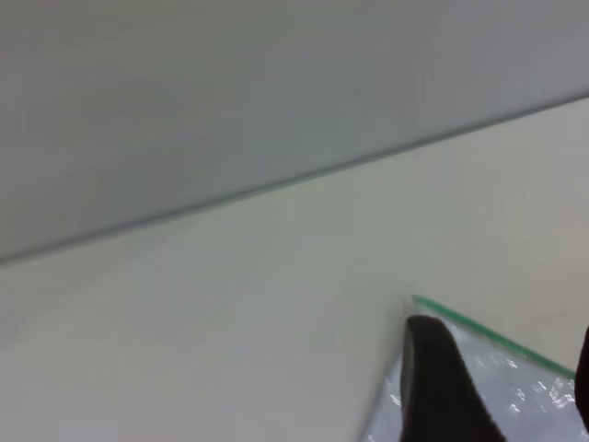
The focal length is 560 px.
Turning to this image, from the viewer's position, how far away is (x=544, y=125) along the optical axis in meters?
0.85

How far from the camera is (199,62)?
51.1cm

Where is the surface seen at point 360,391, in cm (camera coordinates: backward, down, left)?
(-65.1, 18.9, -6.8)

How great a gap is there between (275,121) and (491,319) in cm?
36.0

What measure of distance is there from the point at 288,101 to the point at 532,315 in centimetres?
40.4

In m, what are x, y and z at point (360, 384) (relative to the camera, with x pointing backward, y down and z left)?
(-0.654, 0.182, -0.069)

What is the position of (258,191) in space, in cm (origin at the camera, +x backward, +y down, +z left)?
(-74.3, -4.7, 5.6)

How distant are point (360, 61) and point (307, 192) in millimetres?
206

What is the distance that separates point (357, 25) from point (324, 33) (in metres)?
0.04

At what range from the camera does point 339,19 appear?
0.53m

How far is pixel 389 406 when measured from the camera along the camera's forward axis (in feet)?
2.13

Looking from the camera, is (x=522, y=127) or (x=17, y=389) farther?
(x=522, y=127)

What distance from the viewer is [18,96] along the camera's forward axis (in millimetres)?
470

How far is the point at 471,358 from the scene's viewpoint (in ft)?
2.21

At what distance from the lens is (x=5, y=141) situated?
510 mm

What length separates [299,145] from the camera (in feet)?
2.29

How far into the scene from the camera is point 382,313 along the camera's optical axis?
0.69 m

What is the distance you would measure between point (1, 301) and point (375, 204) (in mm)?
466

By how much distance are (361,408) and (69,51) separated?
1.537 feet

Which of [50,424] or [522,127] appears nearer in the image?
[50,424]
